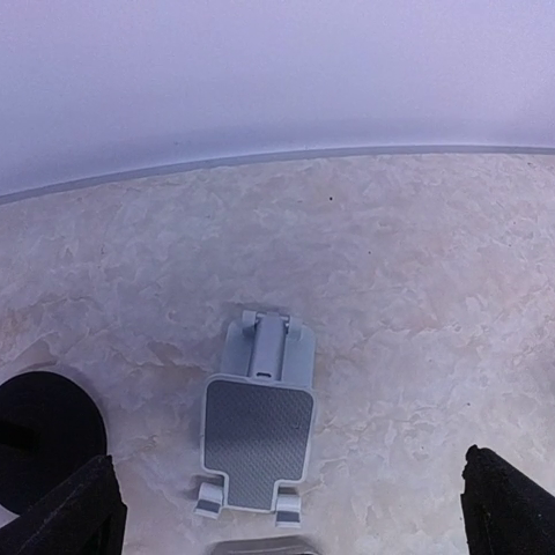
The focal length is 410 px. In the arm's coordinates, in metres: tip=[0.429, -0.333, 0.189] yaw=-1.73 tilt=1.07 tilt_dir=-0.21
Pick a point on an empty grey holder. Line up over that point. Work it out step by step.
Empty grey holder: pixel (257, 428)
Going straight down, the gripper lands at: (272, 511)
Gap right in the image ≈ -0.009 m
Gap up in the image ≈ 0.046 m
Image right, in the arm's axes = (cos(yaw), sin(yaw)) = (cos(-1.73), sin(-1.73)) = (-0.159, -0.987)
Image up, in the arm's axes = (-sin(yaw), cos(yaw)) = (0.987, -0.159)
Move = gap right × image right + gap up × image up = -0.009 × (-0.159, -0.987) + 0.046 × (0.987, -0.159) = (0.047, 0.002) m
Target = tip + move = (0.429, -0.333) + (0.047, 0.002) = (0.476, -0.331) m
Length of the move = √(0.047² + 0.002²) = 0.047 m
Lined up already (within 0.02 m)? 0.047 ≥ 0.02, so no
